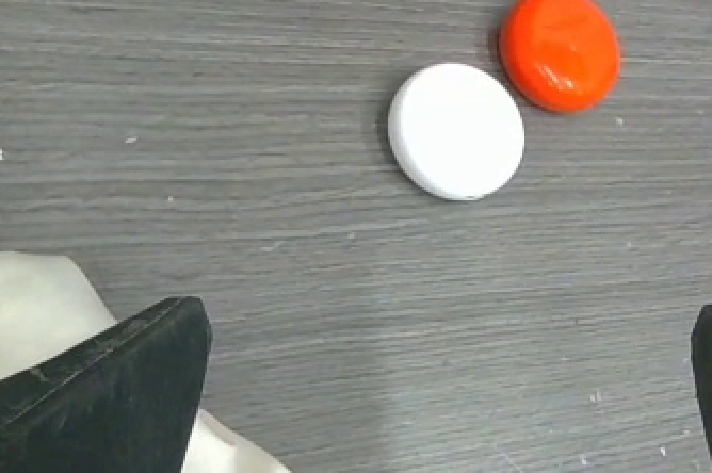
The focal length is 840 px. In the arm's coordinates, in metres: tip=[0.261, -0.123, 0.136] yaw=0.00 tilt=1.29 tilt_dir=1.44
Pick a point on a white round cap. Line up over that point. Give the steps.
White round cap: pixel (455, 131)
Where the gripper would land: (285, 415)
Error right in the image ≈ 0.045 m
Error up in the image ≈ 0.096 m
Image right, in the arm's axes = (cos(yaw), sin(yaw)) = (cos(0.00), sin(0.00)) = (1.000, 0.000)
Image up, in the arm's axes = (-sin(yaw), cos(yaw)) = (0.000, 1.000)
Move = error right × image right + error up × image up = 0.045 × (1.000, 0.000) + 0.096 × (0.000, 1.000) = (0.045, 0.096) m
New position = tip + move = (0.261, -0.123) + (0.045, 0.096) = (0.306, -0.027) m
Distance to move = √(0.045² + 0.096²) = 0.106 m
Already lined up (within 0.02 m)? 0.106 ≥ 0.02, so no
